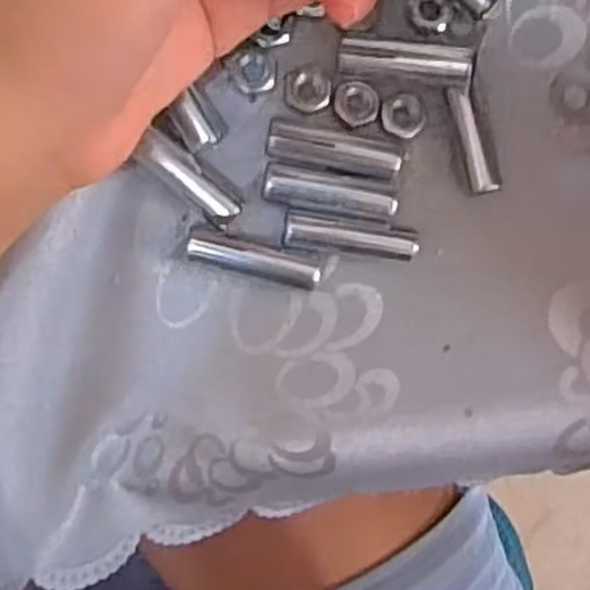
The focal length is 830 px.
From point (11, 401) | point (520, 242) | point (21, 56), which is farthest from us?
point (520, 242)

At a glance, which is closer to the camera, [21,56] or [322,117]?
[21,56]

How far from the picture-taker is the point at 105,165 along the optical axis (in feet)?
0.64

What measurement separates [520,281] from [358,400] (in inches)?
2.47

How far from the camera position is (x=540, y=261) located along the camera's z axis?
25.9cm

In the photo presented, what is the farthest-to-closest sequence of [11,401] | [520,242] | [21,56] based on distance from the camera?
[520,242], [11,401], [21,56]

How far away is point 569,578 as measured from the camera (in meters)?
1.07

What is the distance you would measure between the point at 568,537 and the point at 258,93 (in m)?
0.96

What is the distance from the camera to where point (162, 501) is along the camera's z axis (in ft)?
0.83

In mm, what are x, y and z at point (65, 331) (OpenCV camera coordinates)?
(-65, 10, 235)

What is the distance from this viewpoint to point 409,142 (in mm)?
253

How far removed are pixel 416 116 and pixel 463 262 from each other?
0.152ft

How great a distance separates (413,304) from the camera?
253 mm

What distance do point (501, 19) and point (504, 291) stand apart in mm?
84

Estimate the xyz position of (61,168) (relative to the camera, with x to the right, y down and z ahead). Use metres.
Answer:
(-0.051, -0.028, 0.184)

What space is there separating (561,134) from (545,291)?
0.05 metres

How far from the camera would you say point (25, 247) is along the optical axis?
0.23 m

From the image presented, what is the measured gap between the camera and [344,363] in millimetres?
250

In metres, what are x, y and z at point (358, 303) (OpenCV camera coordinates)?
(0.019, 0.003, 0.251)

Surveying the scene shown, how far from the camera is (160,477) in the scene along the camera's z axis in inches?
9.73

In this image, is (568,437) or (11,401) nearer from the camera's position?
(11,401)

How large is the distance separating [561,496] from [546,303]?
2.877 ft

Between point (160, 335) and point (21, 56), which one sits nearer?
point (21, 56)
